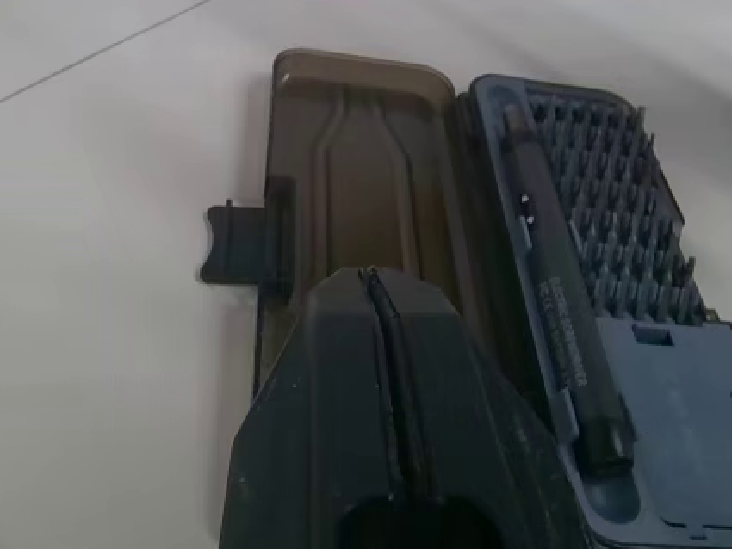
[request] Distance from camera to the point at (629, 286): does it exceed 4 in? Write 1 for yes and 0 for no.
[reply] 1
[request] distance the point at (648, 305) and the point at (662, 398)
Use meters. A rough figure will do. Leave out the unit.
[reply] 0.03
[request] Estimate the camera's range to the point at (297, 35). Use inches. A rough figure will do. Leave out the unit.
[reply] 12
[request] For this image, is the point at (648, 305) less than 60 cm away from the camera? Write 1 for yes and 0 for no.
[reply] 1
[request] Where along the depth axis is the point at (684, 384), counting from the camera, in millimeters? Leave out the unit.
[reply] 221
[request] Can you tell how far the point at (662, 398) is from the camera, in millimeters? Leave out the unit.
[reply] 215
